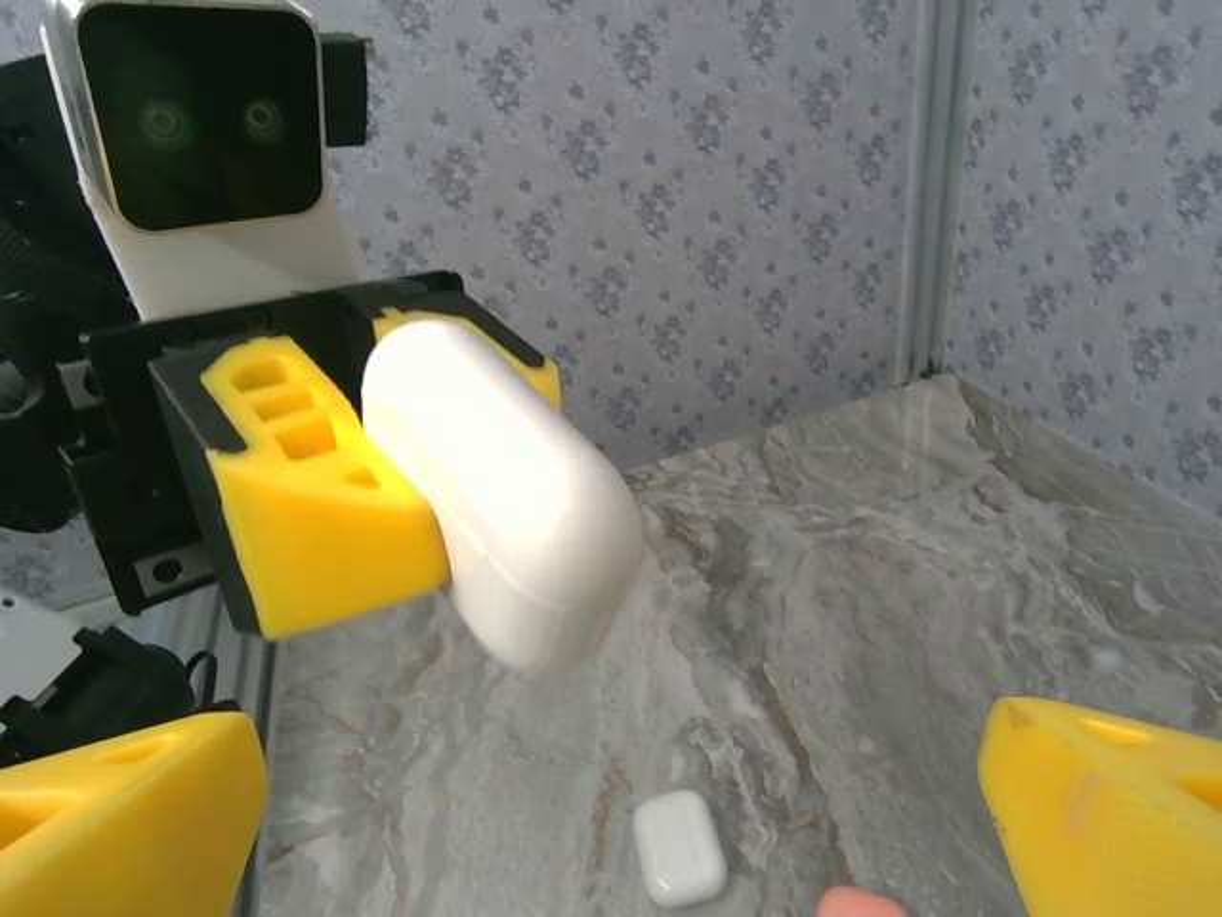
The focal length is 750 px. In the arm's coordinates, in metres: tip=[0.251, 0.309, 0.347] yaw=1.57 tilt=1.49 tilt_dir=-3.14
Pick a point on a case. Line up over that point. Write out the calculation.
Case: pixel (506, 488)
Spot straight below the gripper: below the picture
Error right in the picture ~ -0.013 m
Error up in the picture ~ 0.025 m
Picture right, in the arm's axes = (cos(yaw), sin(yaw)) = (cos(1.57), sin(1.57)) = (0.001, 1.000)
Picture up, in the arm's axes = (-sin(yaw), cos(yaw)) = (-1.000, 0.001)
Move = error right * picture right + error up * picture up = -0.013 * (0.001, 1.000) + 0.025 * (-1.000, 0.001) = (-0.025, -0.013) m
Target = tip + move = (0.251, 0.309) + (-0.025, -0.013) = (0.226, 0.296) m
Distance to move = sqrt((-0.025)**2 + (-0.013)**2) = 0.028 m
Lined up to begin with (within 0.02 m)? 0.028 >= 0.02, so no
